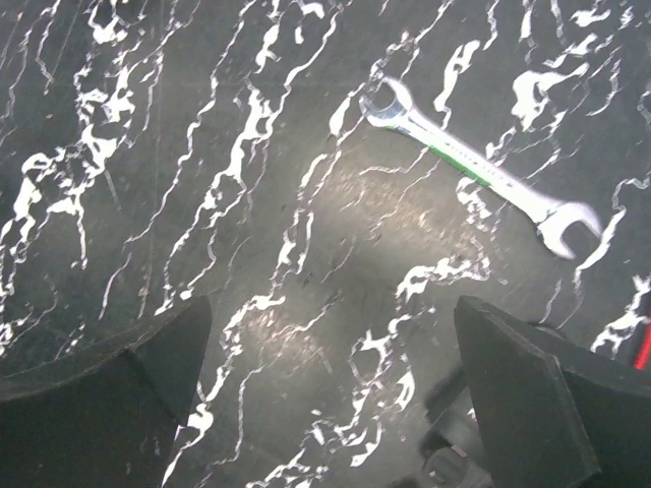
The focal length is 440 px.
Q1. The point at (136, 41): how much farther than the point at (472, 458)? Round it. Tell me briefly.
A1. Looks like 5 centimeters.

Q2. Give the depth of the point at (226, 27) relative to the camera. Round it. Tell me briefly.
A2. It's about 31 centimeters away.

Q3. how far is the point at (478, 81) from the point at (472, 458) in real life
Round it. Tell me briefly.
A3. Looks like 25 centimeters.

